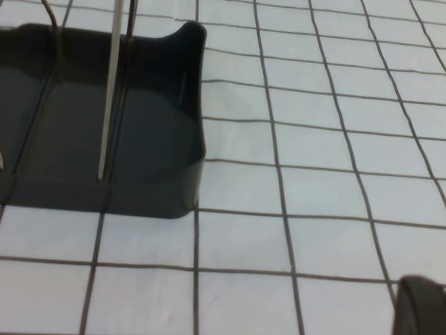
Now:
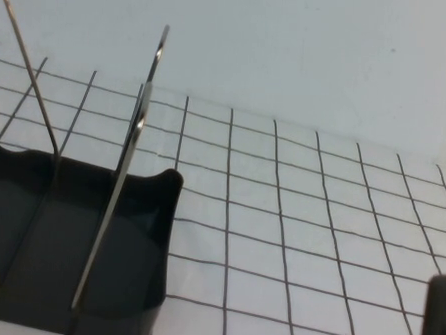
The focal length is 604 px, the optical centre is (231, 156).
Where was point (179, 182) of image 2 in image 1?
[202, 34]
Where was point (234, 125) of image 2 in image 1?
out of view
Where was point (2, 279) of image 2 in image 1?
[15, 163]
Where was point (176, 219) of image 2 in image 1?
[205, 80]
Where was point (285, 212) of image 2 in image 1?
[330, 59]
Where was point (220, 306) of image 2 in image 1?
[272, 164]
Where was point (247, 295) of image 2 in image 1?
[301, 149]
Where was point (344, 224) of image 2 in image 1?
[401, 63]
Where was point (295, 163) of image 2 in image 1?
[333, 8]
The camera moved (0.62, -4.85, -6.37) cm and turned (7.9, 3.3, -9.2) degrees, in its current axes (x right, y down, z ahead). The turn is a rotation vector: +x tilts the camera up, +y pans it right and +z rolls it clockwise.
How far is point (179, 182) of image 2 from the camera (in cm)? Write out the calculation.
Match in image 1: (202, 34)
Lens distortion: small
Corrected for the turn = (202, 34) rotated by (-7.9, -3.3, 9.2) degrees = (181, 112)
Disparity in y = 112 - 182 = -70 px
Pixels from centre = 112 - 156 = -44 px
Depth = (focal length · move down - pixels from centre · move ahead) / disparity = (604 · (-4.85) - (-44) · (-6.37)) / (-70) = (-2929.4 - 280.28) / (-70) = -3209.68 / (-70) = 45.9 cm
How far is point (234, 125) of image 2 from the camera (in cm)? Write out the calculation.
Match in image 1: out of view, so can't triangulate
Estimated depth ≈ 62.1 cm
